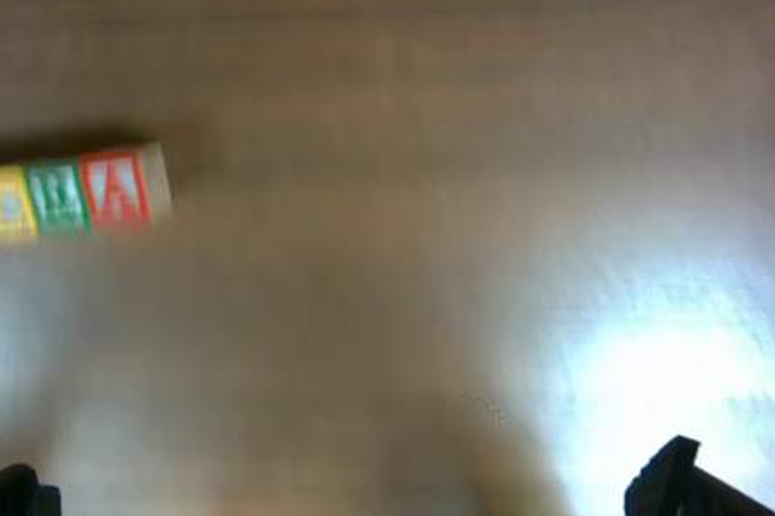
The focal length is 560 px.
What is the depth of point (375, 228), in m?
0.285
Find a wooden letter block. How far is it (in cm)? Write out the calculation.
Position in the image: (57, 199)
Endpoints: (51, 163), (65, 231)
Size in the image = sqrt((65 - 51)^2 + (231 - 163)^2) = 69 px
Real size ≈ 3.3 cm
Depth = focal length * real size / size in the image = 560 * 3.3 / 69 = 26.8 cm
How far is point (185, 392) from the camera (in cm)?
33.7
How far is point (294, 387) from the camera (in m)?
0.326
